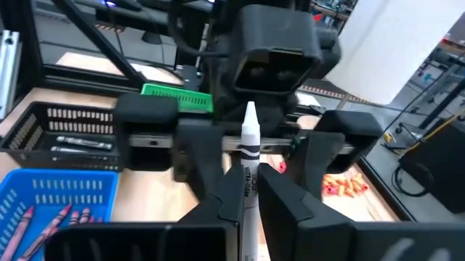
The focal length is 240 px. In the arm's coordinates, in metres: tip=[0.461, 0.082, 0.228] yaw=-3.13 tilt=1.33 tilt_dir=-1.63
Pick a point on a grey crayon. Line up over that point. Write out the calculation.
Grey crayon: pixel (250, 156)
Spot straight below the gripper: (254, 171)
Error right in the image ≈ -0.005 m
Error up in the image ≈ -0.002 m
Image right, in the arm's axes = (cos(yaw), sin(yaw)) = (cos(-3.13), sin(-3.13)) = (-1.000, -0.012)
Image up, in the arm's axes = (-sin(yaw), cos(yaw)) = (0.012, -1.000)
Move = error right × image right + error up × image up = -0.005 × (-1.000, -0.012) + (-0.002) × (0.012, -1.000) = (0.005, 0.002) m
New position = tip + move = (0.461, 0.082) + (0.005, 0.002) = (0.466, 0.084) m
Distance to move = √(0.005² + 0.002²) = 0.005 m
Already lined up (within 0.02 m)? 0.005 < 0.02, so yes
